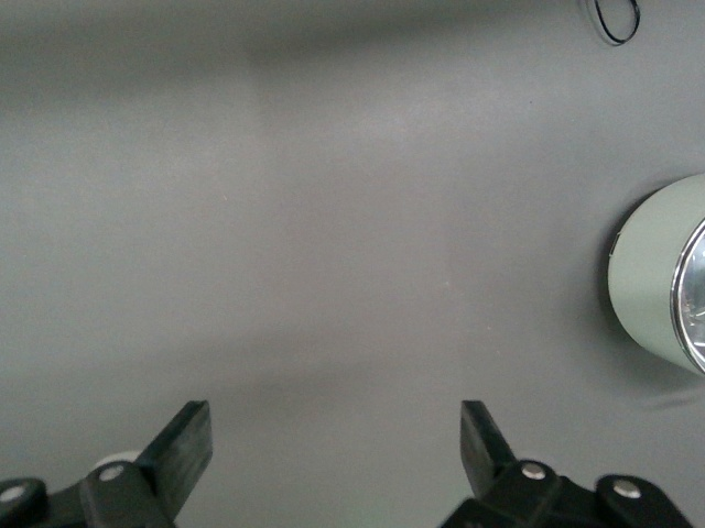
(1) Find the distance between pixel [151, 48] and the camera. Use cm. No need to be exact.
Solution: Around 51 cm.
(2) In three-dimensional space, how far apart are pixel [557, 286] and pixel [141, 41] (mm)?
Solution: Around 613 mm.
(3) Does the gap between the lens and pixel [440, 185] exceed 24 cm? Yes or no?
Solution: Yes.
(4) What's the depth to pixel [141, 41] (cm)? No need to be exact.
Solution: Around 51 cm.
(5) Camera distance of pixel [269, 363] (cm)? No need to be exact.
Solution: Around 58 cm.
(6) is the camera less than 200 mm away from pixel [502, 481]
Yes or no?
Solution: Yes.
